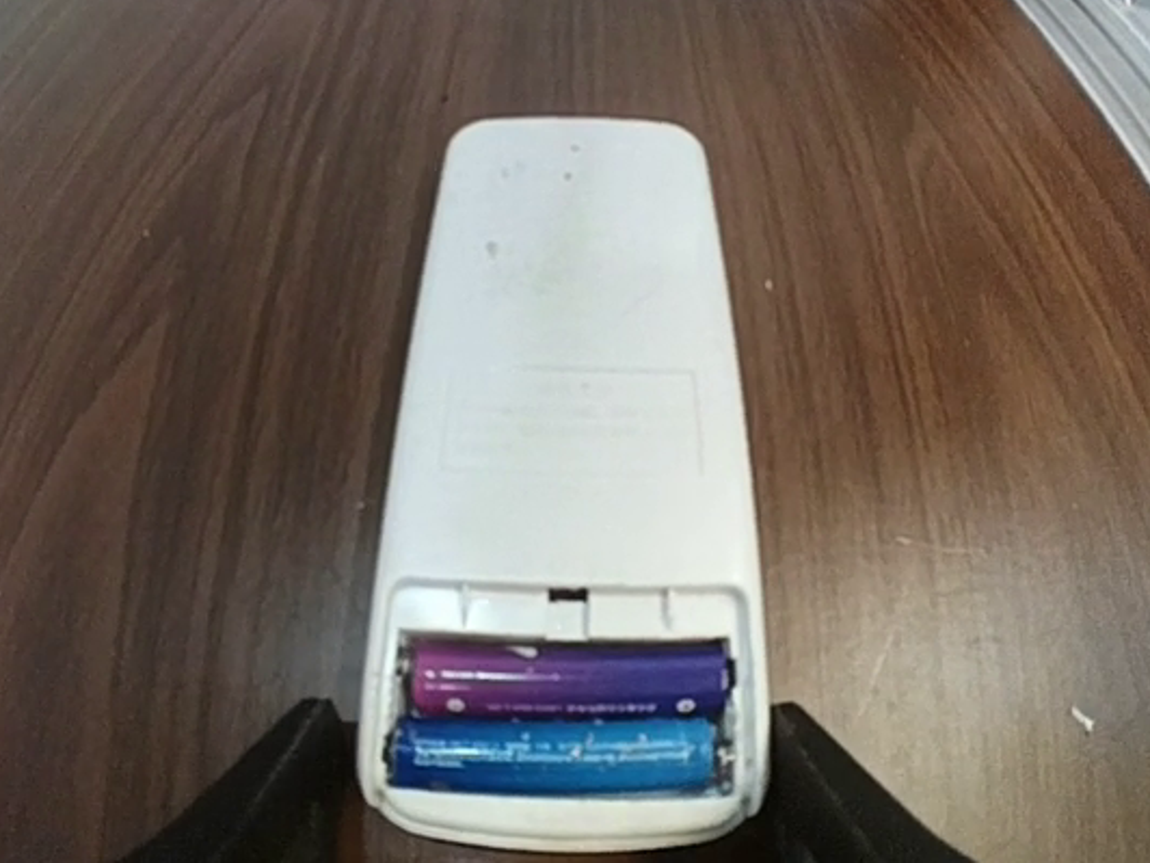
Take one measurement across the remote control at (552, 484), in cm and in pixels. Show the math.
Real size ≈ 5.2 cm
Opposite edges: (388, 484), (753, 484)
Size in pixels = 753 - 388 = 365 px
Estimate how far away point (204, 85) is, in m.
0.194
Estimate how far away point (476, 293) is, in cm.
11.9
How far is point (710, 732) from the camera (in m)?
0.082
